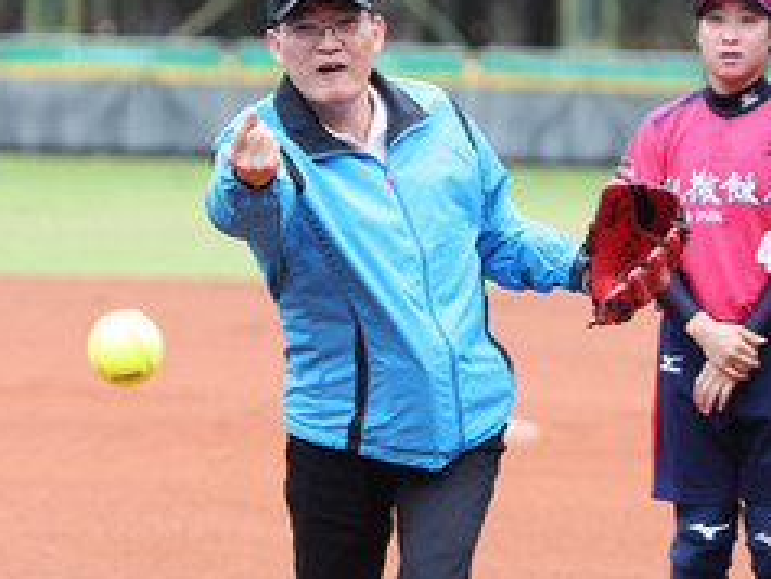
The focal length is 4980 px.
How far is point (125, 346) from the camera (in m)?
16.92
